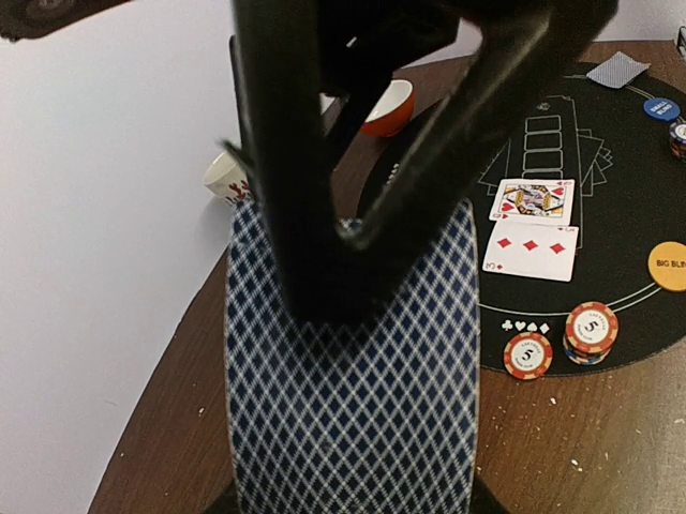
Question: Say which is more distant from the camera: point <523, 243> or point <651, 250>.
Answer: Point <523, 243>.

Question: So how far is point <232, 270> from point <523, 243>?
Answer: Roughly 0.303 m.

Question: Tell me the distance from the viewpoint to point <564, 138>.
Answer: Roughly 0.356 m.

